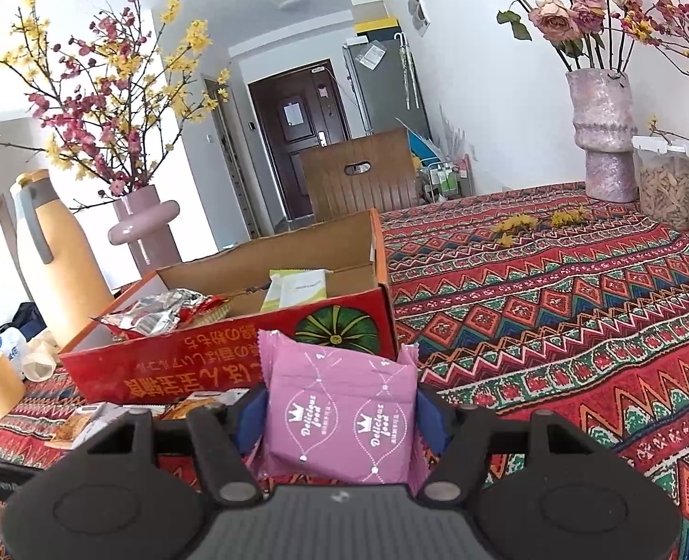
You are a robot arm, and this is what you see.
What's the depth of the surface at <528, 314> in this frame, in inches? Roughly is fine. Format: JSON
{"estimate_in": 10}
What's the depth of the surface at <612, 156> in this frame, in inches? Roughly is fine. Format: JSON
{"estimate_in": 17}
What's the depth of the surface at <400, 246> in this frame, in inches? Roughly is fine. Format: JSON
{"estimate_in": 19}
